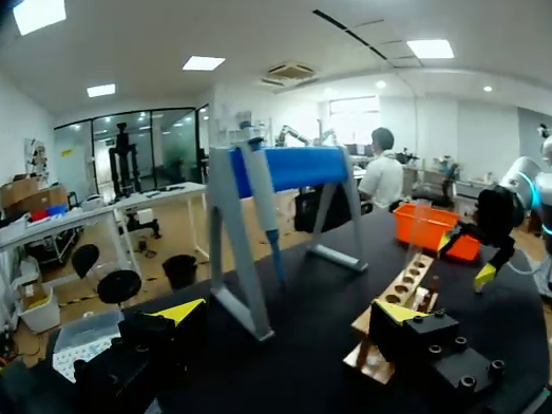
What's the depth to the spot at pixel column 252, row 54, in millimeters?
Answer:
2987
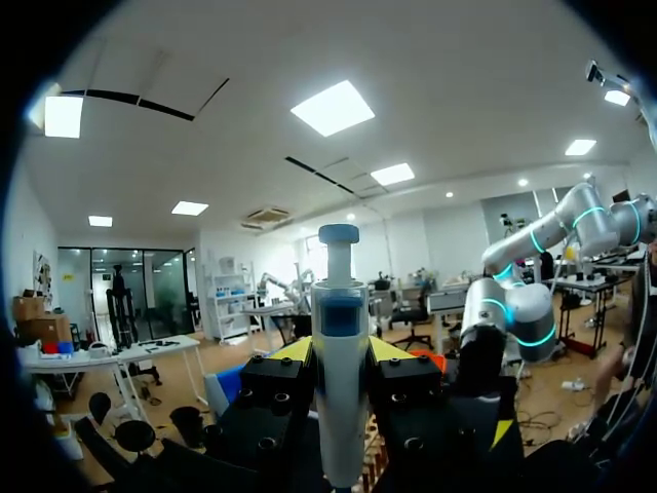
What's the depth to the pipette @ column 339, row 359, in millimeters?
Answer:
90
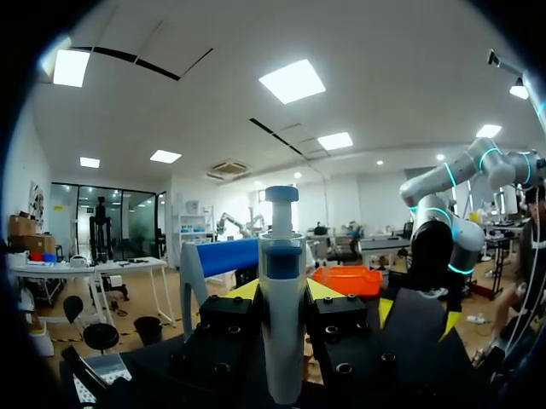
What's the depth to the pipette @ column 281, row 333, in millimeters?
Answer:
80
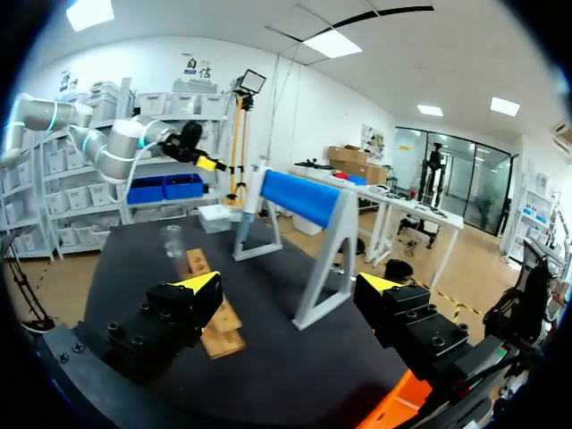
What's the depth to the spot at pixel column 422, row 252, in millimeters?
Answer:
2140
